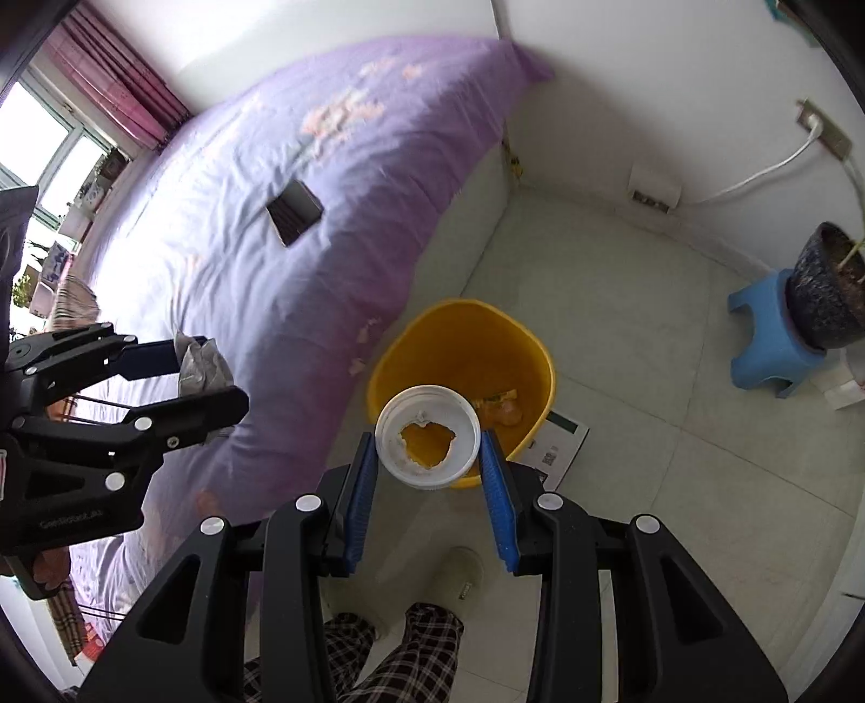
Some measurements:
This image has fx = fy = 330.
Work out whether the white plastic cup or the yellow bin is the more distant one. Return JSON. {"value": "yellow bin"}
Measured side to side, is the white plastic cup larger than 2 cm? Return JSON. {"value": true}
